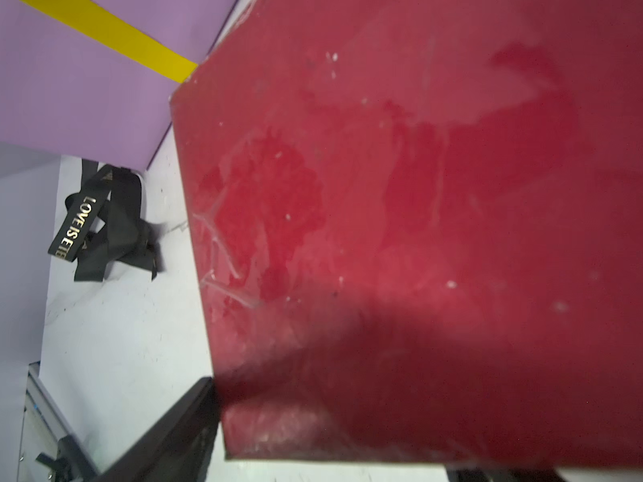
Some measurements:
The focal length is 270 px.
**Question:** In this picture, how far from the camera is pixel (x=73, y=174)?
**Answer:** I'd estimate 16.1 in.

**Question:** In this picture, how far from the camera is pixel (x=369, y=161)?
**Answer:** I'd estimate 2.4 in.

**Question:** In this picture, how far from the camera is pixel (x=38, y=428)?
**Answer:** I'd estimate 17.0 in.

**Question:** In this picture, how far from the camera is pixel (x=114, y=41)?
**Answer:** I'd estimate 7.2 in.

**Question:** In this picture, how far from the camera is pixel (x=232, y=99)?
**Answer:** I'd estimate 3.7 in.

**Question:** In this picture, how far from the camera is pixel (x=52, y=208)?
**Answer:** I'd estimate 18.7 in.

